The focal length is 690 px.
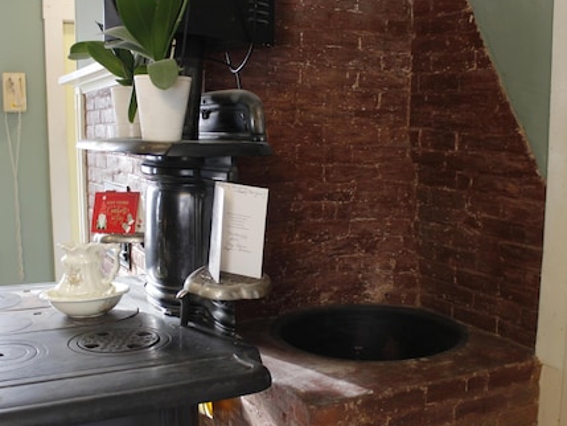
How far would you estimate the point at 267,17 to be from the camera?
2179 mm

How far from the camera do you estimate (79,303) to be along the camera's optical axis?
1831mm

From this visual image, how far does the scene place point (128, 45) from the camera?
1.95 metres

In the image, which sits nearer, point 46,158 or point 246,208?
point 246,208

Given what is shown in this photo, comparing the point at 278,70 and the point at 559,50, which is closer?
the point at 559,50

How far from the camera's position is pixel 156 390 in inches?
55.2

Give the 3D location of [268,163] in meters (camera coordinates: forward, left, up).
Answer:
(2.32, 0.05, 0.17)

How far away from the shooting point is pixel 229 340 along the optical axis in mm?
1690

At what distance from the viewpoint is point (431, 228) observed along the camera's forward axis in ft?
8.17

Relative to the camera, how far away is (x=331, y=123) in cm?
242

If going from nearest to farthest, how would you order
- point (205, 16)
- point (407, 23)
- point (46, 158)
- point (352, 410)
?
1. point (352, 410)
2. point (205, 16)
3. point (407, 23)
4. point (46, 158)

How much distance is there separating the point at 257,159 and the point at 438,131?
25.4 inches

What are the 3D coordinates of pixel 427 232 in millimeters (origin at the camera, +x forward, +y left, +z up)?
(2513, -522, -70)

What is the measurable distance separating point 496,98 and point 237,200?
3.08 feet

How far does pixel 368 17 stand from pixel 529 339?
1.20 metres

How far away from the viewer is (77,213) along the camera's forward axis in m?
4.42

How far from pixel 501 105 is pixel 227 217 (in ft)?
3.16

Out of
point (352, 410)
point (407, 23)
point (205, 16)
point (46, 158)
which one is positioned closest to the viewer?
point (352, 410)

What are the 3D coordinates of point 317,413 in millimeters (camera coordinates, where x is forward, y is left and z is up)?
(1653, -82, -480)

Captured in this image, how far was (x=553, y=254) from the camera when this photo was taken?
1978mm

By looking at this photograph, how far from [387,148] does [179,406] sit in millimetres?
1371

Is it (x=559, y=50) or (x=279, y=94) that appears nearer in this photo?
(x=559, y=50)

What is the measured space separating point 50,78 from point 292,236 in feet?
8.45
